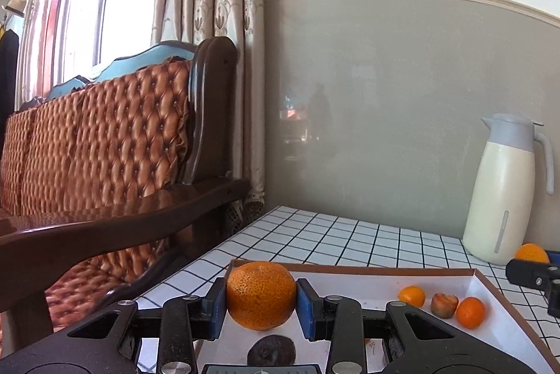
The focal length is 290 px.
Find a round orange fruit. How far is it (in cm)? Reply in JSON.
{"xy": [261, 291], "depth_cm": 12.9}
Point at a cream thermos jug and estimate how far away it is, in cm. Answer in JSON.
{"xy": [501, 204], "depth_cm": 38.3}
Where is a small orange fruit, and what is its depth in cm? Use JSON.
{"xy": [471, 310], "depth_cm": 26.2}
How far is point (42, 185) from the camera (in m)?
0.860
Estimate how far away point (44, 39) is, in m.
1.145
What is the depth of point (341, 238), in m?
0.528
